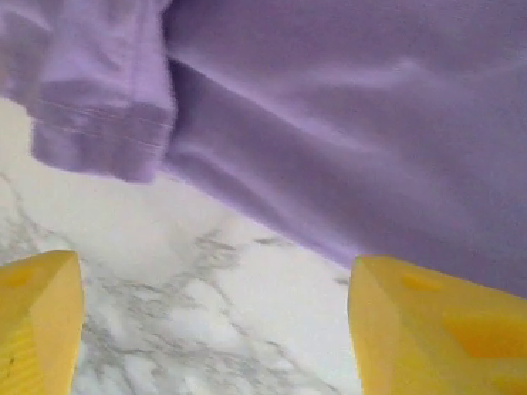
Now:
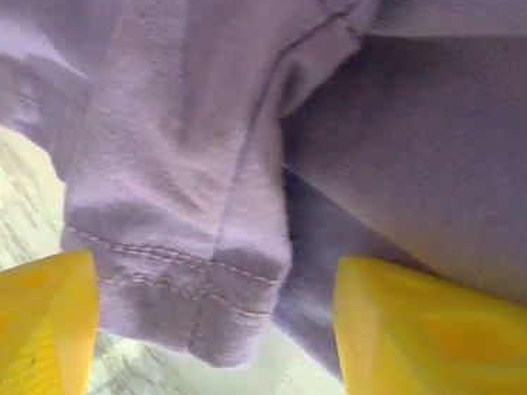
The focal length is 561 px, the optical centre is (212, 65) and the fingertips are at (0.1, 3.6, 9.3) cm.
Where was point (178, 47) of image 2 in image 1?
out of view
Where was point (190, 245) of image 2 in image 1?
[115, 104]
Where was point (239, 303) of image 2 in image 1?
[142, 138]
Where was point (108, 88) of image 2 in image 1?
out of view
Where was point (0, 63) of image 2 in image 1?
out of view
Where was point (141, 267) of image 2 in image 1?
[84, 122]
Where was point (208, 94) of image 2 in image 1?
out of view
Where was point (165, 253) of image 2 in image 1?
[100, 113]
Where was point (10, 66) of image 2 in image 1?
[2, 48]
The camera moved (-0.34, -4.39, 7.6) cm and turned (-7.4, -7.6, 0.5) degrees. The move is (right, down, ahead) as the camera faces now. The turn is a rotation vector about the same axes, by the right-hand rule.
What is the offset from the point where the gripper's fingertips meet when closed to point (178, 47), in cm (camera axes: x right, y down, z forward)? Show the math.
Same point in image 1: out of view, so can't triangulate
Depth by eye ≈ 8.1 cm
Right of the camera = (x - centre x) · depth / focal length = (178 - 212) · 8.1 / 561 = -0.5 cm
Down from the camera = (y - centre y) · depth / focal length = (47 - 65) · 8.1 / 561 = -0.3 cm
Offset = (right, down, depth) - fingertips = (-0.5, -0.3, 8.1) - (0.1, 3.6, 9.3) = (-0.6, -3.9, -1.2) cm
Between the fingers? no
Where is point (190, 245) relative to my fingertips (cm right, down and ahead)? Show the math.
Same point in image 1: (115, 104)
Lens distortion: small
With the camera's turn undone = (115, 104) rotated by (7.4, 7.6, -0.5) degrees = (191, 32)
Shift in y = 32 - 245 = -213 px
Pixels from centre = 32 - 65 = -33 px
Depth = (focal length · move down - pixels from centre · move ahead) / shift = (561 · (-4.39) - (-33) · 7.6) / (-213) = (-2462.79 - (-250.8)) / (-213) = -2211.99 / (-213) = 10.4 cm
Right of the camera = (x - centre x) · depth / focal length = (190 - 212) · 10.4 / 561 = -0.4 cm
Down from the camera = (y - centre y) · depth / focal length = (245 - 65) · 10.4 / 561 = 3.3 cm
Offset = (right, down, depth) - fingertips = (-0.4, 3.3, 10.4) - (0.1, 3.6, 9.3) = (-0.5, -0.3, 1.1) cm
Between the fingers? maybe
